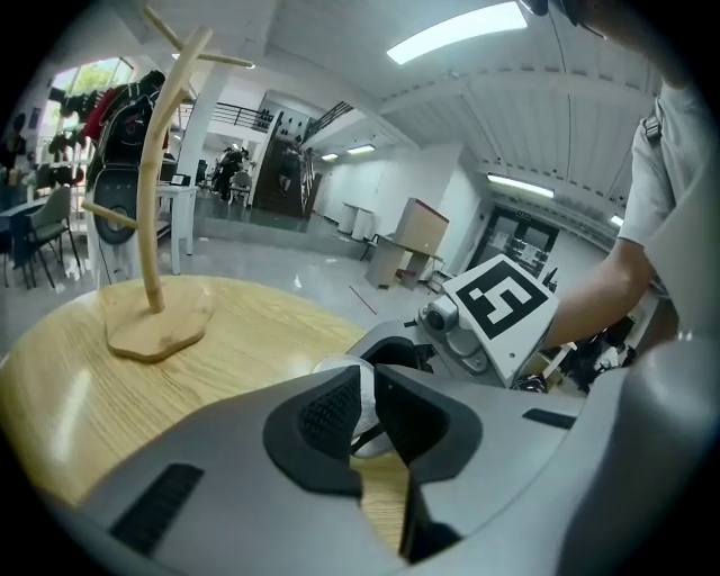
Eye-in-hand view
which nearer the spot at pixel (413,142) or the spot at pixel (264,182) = the spot at pixel (413,142)
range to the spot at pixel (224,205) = 2.9 m
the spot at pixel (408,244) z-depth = 2.3 m
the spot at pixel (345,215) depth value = 4.2 m
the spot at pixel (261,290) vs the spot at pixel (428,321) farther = the spot at pixel (261,290)
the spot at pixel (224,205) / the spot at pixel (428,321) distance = 4.5 m
